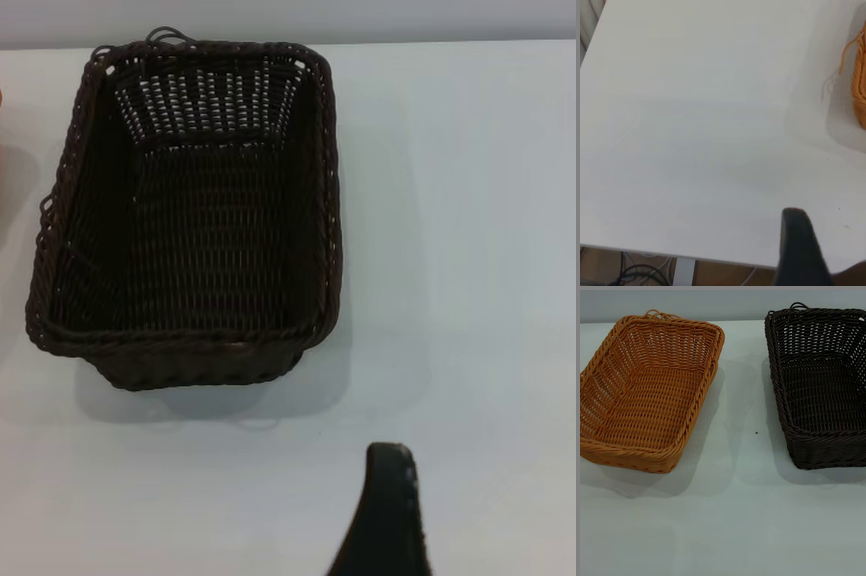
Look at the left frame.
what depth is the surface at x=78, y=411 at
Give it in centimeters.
roughly 52.2 centimeters
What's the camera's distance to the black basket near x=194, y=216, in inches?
roughly 24.2 inches
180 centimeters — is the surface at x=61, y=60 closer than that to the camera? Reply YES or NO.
YES
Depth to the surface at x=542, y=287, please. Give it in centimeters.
roughly 56.7 centimeters
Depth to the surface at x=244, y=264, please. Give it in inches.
roughly 23.0 inches
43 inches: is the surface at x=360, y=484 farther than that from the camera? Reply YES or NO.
NO
